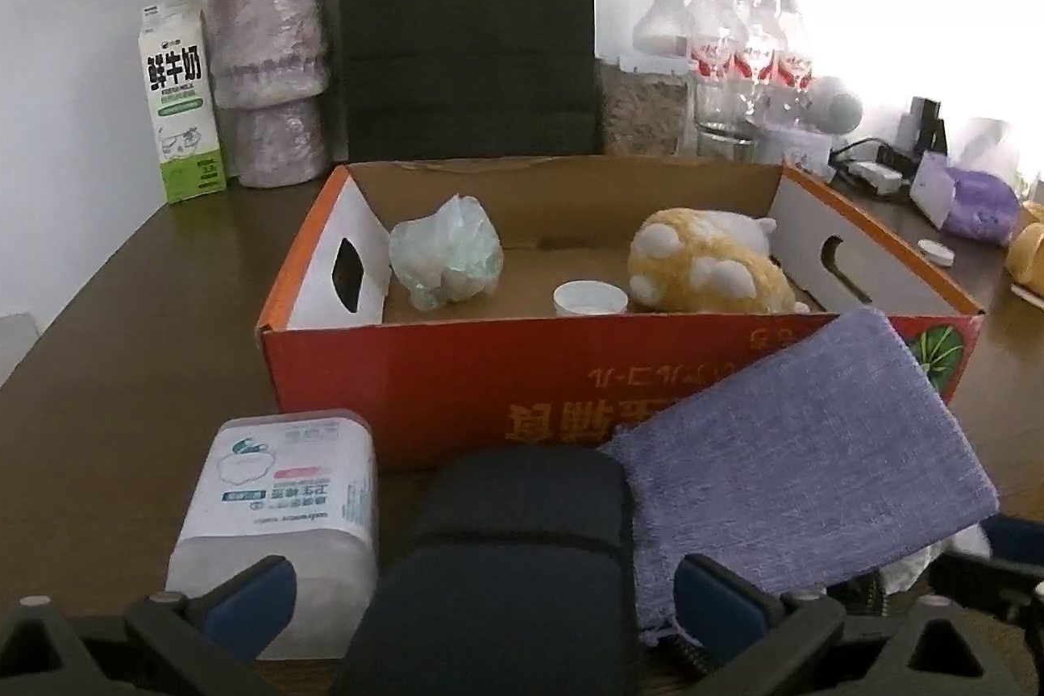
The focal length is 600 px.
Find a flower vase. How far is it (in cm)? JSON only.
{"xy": [267, 74], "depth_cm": 50.7}
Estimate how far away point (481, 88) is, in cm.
54.9
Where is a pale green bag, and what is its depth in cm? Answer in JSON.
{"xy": [446, 253], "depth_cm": 32.5}
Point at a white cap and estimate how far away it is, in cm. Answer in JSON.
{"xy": [589, 297], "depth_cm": 33.5}
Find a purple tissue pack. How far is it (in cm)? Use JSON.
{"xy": [976, 199], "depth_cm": 49.5}
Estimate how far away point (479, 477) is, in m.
0.204
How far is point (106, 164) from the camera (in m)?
0.643
